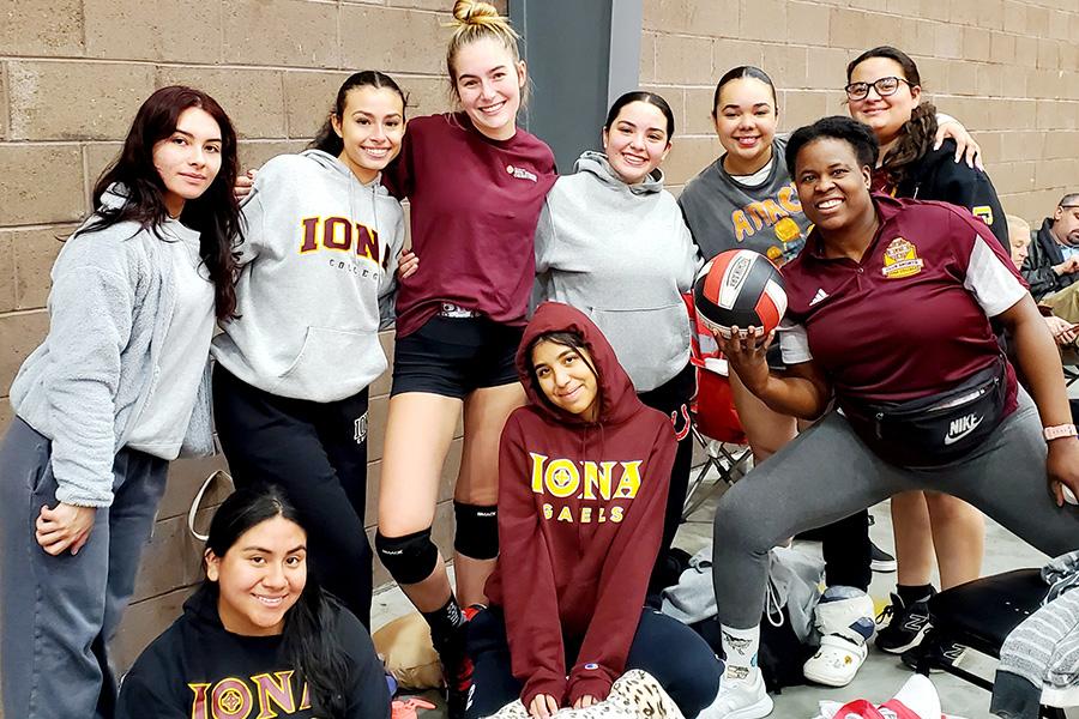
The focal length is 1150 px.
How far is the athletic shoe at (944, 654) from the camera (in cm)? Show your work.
Opposite edges: (899, 658), (967, 653)
Real size parallel to the image plane ≈ 15.0 cm
Size in the image = sqrt((967 - 899)^2 + (658 - 653)^2) = 68 px
Depth = focal length * real size / size in the image = 1150 * 15.0 / 68 = 253.7 cm
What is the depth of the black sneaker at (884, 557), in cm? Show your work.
Opposite edges: (874, 542), (874, 572)
Real size parallel to the image plane ≈ 10.0 cm
Size in the image = 572 - 542 = 30 px
Depth = focal length * real size / size in the image = 1150 * 10.0 / 30 = 383.3 cm
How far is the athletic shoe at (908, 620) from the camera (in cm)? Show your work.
Opposite edges: (896, 591), (896, 654)
Real size parallel to the image plane ≈ 17.3 cm
Size in the image = 654 - 591 = 63 px
Depth = focal length * real size / size in the image = 1150 * 17.3 / 63 = 315.8 cm
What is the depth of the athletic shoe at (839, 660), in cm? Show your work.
Opposite edges: (809, 657), (859, 672)
Real size parallel to the image plane ≈ 13.4 cm
Size in the image = sqrt((859 - 809)^2 + (672 - 657)^2) = 52 px
Depth = focal length * real size / size in the image = 1150 * 13.4 / 52 = 296.3 cm
